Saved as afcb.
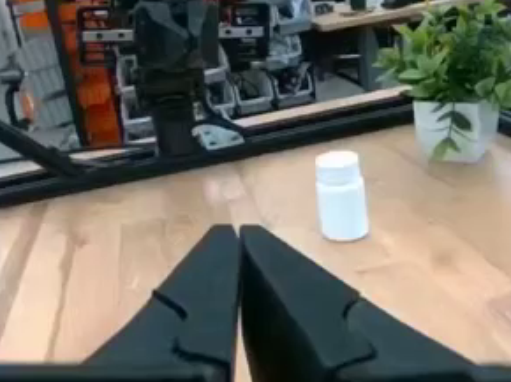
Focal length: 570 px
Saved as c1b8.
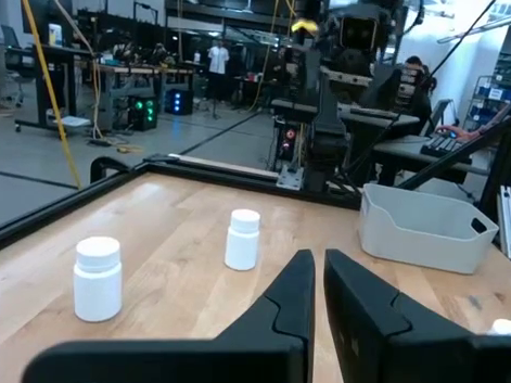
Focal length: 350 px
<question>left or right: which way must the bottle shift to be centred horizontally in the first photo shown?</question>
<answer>left</answer>
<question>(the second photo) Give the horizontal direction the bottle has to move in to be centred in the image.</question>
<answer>right</answer>
